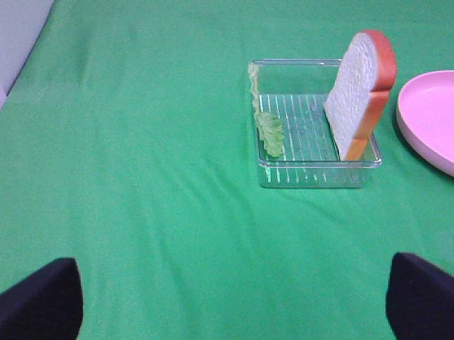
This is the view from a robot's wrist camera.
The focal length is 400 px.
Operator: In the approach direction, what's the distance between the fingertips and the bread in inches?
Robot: 13.5 inches.
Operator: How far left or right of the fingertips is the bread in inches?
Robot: Right 5.6 inches.
